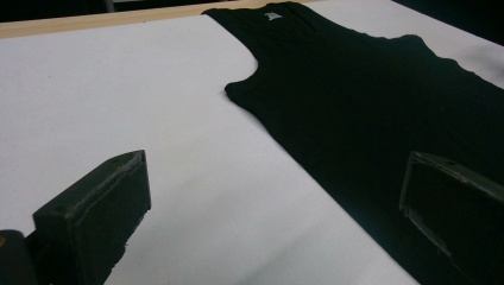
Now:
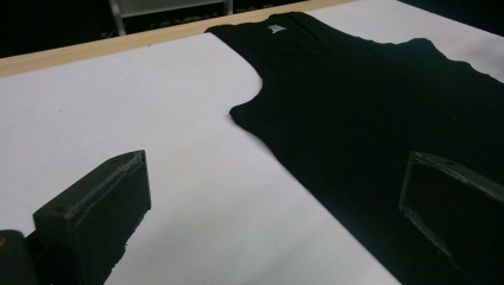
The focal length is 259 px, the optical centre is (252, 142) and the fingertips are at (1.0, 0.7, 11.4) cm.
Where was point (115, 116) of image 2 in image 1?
[108, 87]
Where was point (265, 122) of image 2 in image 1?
[260, 101]
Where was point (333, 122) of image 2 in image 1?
[327, 105]
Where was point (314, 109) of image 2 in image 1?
[308, 92]
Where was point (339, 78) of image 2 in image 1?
[333, 66]
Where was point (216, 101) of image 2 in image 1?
[211, 78]
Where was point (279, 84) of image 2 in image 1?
[275, 67]
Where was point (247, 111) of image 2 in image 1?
[242, 89]
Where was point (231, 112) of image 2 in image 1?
[226, 89]
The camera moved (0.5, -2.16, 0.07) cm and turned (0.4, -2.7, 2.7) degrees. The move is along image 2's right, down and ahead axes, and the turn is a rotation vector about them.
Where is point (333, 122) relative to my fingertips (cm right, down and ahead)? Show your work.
Same point in image 1: (327, 105)
Lens distortion: small
With the camera's turn undone = (327, 105) rotated by (-0.4, 2.7, -2.7) degrees = (339, 102)
Parallax in y = 102 - 122 = -20 px
Pixels from centre = 102 - 142 = -40 px
Depth = (focal length * move down - pixels from centre * move ahead) / parallax = (259 * (-2.16) - (-40) * 0.07) / (-20) = (-559.44 - (-2.8)) / (-20) = -556.64 / (-20) = 27.8 cm
Right of the camera = (x - centre x) * depth / focal length = (333 - 252) * 27.8 / 259 = 8.7 cm
Down from the camera = (y - centre y) * depth / focal length = (122 - 142) * 27.8 / 259 = -2.1 cm
From the fingertips = (right, down, depth) - fingertips = (8.7, -2.1, 27.8) - (1.0, 0.7, 11.4) = (7.7, -2.8, 16.4) cm
Between the fingers? no
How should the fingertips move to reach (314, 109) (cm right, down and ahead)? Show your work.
Same point in image 1: (308, 92)
Lens distortion: small
With the camera's turn undone = (308, 92) rotated by (-0.4, 2.7, -2.7) degrees = (318, 90)
Parallax in y = 90 - 109 = -19 px
Pixels from centre = 90 - 142 = -52 px
Depth = (focal length * move down - pixels from centre * move ahead) / parallax = (259 * (-2.16) - (-52) * 0.07) / (-19) = (-559.44 - (-3.64)) / (-19) = -555.8 / (-19) = 29.3 cm
Right of the camera = (x - centre x) * depth / focal length = (314 - 252) * 29.3 / 259 = 7.0 cm
Down from the camera = (y - centre y) * depth / focal length = (109 - 142) * 29.3 / 259 = -3.7 cm
From the fingertips = (right, down, depth) - fingertips = (7.0, -3.7, 29.3) - (1.0, 0.7, 11.4) = (6.0, -4.4, 17.9) cm
Between the fingers? no
